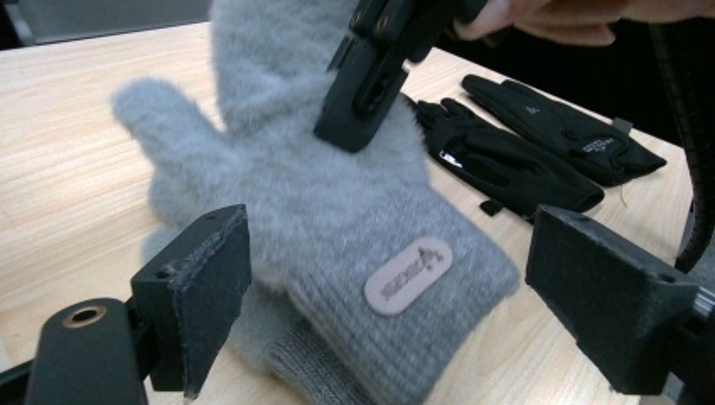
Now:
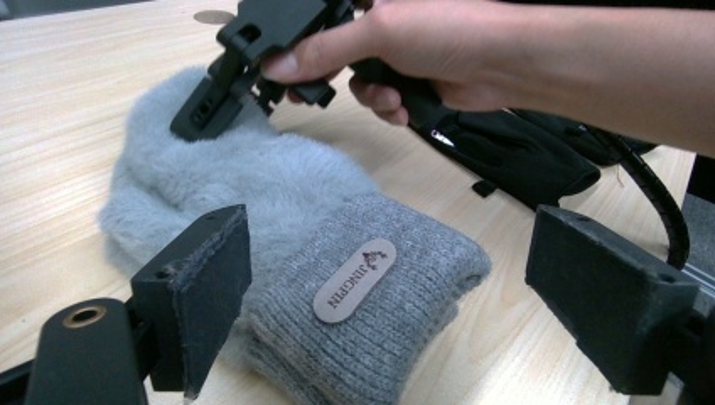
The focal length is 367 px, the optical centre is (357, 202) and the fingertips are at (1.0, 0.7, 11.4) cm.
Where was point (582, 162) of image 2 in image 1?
[586, 183]
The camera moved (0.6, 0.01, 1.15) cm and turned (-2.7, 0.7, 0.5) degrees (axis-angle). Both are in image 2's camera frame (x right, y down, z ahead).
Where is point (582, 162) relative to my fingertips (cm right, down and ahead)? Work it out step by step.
Match in image 1: (586, 183)
Lens distortion: small
Without the rotation = (586, 183) rotated by (2.7, -0.7, -0.5) degrees = (580, 164)
Parallax in x = 580 - 582 = -2 px, too small to triangulate
Depth ≈ 28.9 cm
Right of the camera ≈ 17.9 cm
Down from the camera ≈ -3.2 cm
Offset = (right, down, depth) - fingertips = (17.9, -3.2, 28.9) - (1.0, 0.7, 11.4) = (16.9, -3.9, 17.5) cm
Would closing now pinch that exact spot? no
